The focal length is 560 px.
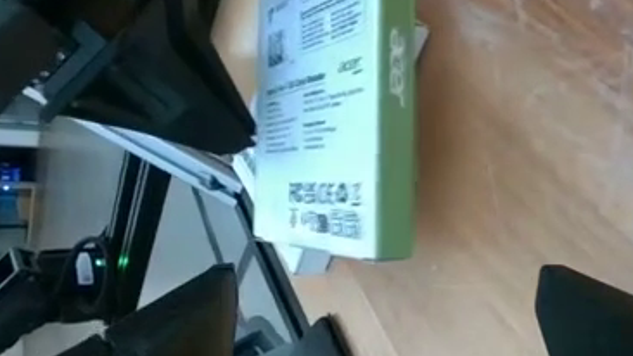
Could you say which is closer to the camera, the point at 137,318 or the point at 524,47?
the point at 137,318

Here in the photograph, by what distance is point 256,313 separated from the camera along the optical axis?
305mm

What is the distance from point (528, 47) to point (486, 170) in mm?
38

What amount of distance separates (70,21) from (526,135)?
14.1 cm

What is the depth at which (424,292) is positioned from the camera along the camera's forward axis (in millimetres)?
193

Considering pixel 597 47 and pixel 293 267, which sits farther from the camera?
pixel 293 267

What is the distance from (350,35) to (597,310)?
11.9 centimetres

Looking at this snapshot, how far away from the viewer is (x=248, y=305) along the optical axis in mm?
317

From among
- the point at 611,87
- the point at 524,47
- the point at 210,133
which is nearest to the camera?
the point at 611,87

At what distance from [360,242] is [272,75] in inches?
3.41

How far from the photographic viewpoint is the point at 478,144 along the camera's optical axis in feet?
0.57

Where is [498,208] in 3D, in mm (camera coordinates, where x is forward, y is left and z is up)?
(167, -55, -9)

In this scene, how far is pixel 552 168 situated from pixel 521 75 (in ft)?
0.10

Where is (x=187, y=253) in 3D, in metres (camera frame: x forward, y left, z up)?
(0.410, 0.093, -0.055)

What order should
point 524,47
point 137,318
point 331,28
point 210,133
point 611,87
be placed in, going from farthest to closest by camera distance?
point 210,133
point 331,28
point 524,47
point 611,87
point 137,318

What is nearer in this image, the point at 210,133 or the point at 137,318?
the point at 137,318

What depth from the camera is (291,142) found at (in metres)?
0.21

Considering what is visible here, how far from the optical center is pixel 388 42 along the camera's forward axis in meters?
0.17

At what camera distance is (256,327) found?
0.996ft

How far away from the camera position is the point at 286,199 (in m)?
0.21

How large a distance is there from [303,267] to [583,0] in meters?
0.15

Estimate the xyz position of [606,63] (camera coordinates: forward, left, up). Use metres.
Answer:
(0.139, -0.073, 0.029)

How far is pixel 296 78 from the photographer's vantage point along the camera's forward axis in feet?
0.68
